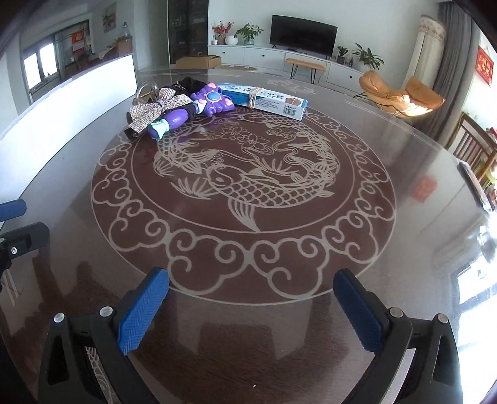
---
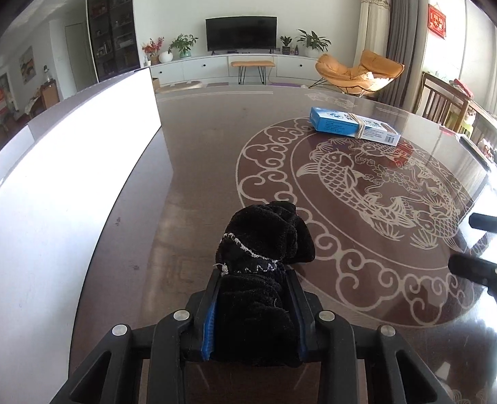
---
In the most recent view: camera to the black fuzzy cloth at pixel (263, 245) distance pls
9.4 centimeters
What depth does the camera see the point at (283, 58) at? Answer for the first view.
212.1 centimeters
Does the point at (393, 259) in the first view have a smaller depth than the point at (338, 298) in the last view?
no
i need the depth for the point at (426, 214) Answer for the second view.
15.4 centimeters
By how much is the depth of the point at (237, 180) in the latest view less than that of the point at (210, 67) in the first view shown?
206.5 centimeters
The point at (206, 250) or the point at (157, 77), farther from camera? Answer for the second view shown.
the point at (157, 77)
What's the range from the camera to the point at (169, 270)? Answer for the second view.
12.8 centimeters
